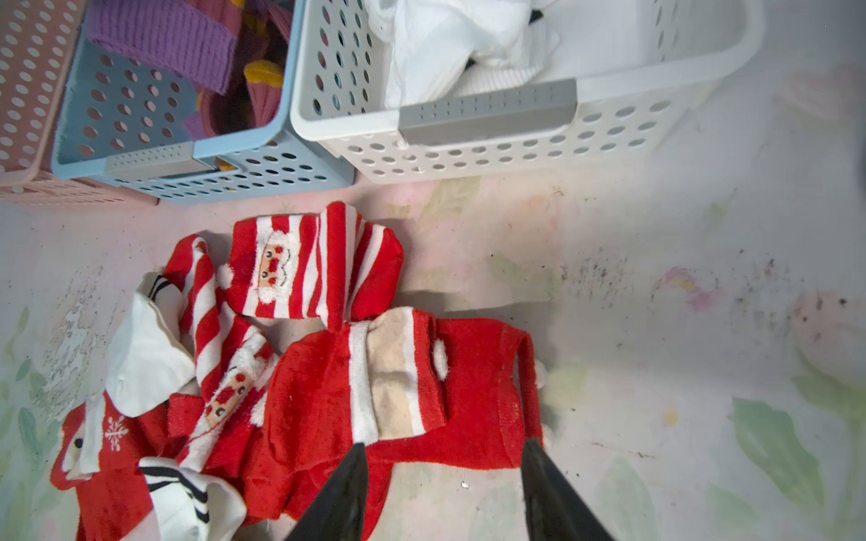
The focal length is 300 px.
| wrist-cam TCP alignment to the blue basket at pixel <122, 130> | 27 centimeters left / 8 centimeters up |
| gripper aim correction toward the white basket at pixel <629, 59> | 13 centimeters right / 12 centimeters up |
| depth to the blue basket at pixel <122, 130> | 26 centimeters |
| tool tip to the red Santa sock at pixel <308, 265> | 18 centimeters |
